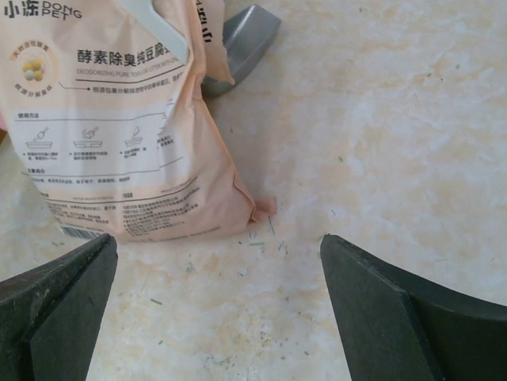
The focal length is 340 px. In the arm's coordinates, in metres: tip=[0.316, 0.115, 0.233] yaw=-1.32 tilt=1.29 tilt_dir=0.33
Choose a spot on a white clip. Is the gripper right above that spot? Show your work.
White clip: at (150, 17)
Spot straight below the gripper: (282, 297)
Offset right in the image ≈ -0.075 m
Offset up in the image ≈ 0.203 m
Image right, in the arm's axes = (cos(yaw), sin(yaw)) = (cos(-1.32), sin(-1.32)) = (0.248, -0.969)
Image up, in the arm's axes = (-sin(yaw), cos(yaw)) = (0.969, 0.248)
Move = offset right × image right + offset up × image up = -0.075 × (0.248, -0.969) + 0.203 × (0.969, 0.248) = (0.178, 0.123) m
Target = tip + move = (0.316, 0.115) + (0.178, 0.123) = (0.494, 0.238) m
Length of the move = √(0.178² + 0.123²) = 0.216 m
Lined up (within 0.02 m)? 0.216 ≥ 0.02, so no
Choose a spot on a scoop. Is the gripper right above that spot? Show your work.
Scoop: at (250, 28)
Spot straight below the gripper: (282, 297)
Offset right in the image ≈ -0.015 m
Offset up in the image ≈ 0.325 m
Image right, in the arm's axes = (cos(yaw), sin(yaw)) = (cos(-1.32), sin(-1.32)) = (0.248, -0.969)
Image up, in the arm's axes = (-sin(yaw), cos(yaw)) = (0.969, 0.248)
Move = offset right × image right + offset up × image up = -0.015 × (0.248, -0.969) + 0.325 × (0.969, 0.248) = (0.311, 0.095) m
Target = tip + move = (0.316, 0.115) + (0.311, 0.095) = (0.627, 0.210) m
Length of the move = √(0.311² + 0.095²) = 0.325 m
Lined up (within 0.02 m)? 0.325 ≥ 0.02, so no
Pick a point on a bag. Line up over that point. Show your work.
Bag: at (120, 147)
Spot straight below the gripper: (282, 297)
Offset right in the image ≈ -0.124 m
Offset up in the image ≈ 0.120 m
Image right, in the arm's axes = (cos(yaw), sin(yaw)) = (cos(-1.32), sin(-1.32)) = (0.248, -0.969)
Image up, in the arm's axes = (-sin(yaw), cos(yaw)) = (0.969, 0.248)
Move = offset right × image right + offset up × image up = -0.124 × (0.248, -0.969) + 0.120 × (0.969, 0.248) = (0.086, 0.150) m
Target = tip + move = (0.316, 0.115) + (0.086, 0.150) = (0.402, 0.265) m
Length of the move = √(0.086² + 0.150²) = 0.173 m
Lined up before moving (within 0.02 m)? 0.173 ≥ 0.02, so no
